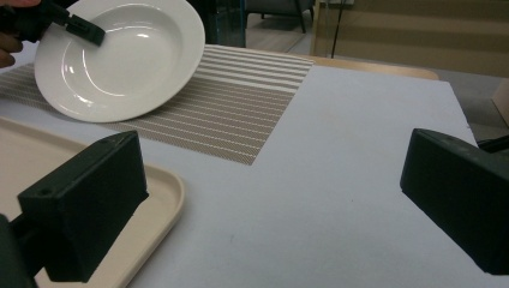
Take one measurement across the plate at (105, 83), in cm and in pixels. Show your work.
Actual size ≈ 20.4 cm
Edge pixels: (35, 61), (199, 61)
Size in pixels = 199 - 35 = 164 px
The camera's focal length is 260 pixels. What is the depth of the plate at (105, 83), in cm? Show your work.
Distance = focal length · actual size / size in pixels = 260 · 20.4 / 164 = 32.3 cm
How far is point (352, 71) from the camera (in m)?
0.403
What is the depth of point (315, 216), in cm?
18.9
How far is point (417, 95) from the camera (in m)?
0.336
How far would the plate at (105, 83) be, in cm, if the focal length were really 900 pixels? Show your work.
Distance = focal length · actual size / size in pixels = 900 · 20.4 / 164 = 112.0 cm
